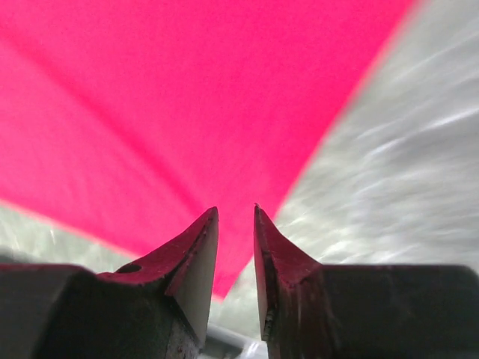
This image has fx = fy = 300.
Measured along the approach axis, the fingertips are short of the red fabric at (150, 112) by 9.2 cm.
Measured left/right from the fingertips, the red fabric at (150, 112) sits 6.5 cm left.
